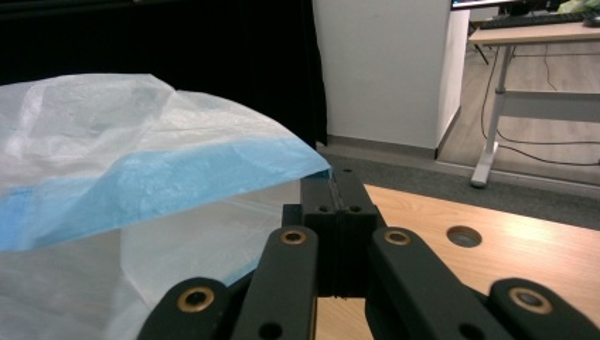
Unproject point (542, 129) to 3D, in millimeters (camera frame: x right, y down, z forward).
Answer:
(1586, -259, 1988)

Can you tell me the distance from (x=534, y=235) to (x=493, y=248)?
0.233 feet

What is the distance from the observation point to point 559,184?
1.493 m

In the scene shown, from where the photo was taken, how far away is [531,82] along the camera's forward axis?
2707mm

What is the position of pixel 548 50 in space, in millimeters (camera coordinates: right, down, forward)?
(2825, -1349, 3463)

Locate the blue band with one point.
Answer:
[162,184]

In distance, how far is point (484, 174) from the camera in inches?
62.49

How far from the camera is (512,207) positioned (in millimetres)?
1425

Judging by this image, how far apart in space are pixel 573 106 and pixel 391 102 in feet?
2.852

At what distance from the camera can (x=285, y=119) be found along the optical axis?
173.0cm

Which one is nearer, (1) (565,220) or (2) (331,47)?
(1) (565,220)

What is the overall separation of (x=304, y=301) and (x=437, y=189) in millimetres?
1735

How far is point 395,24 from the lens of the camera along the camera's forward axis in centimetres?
162.8

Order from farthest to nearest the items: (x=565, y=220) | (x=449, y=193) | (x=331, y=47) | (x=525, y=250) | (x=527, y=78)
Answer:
(x=527, y=78) → (x=331, y=47) → (x=449, y=193) → (x=565, y=220) → (x=525, y=250)

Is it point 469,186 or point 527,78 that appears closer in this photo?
point 469,186

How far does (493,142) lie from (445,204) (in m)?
1.457

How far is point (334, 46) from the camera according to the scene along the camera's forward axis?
1860 mm

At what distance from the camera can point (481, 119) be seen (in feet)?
7.274
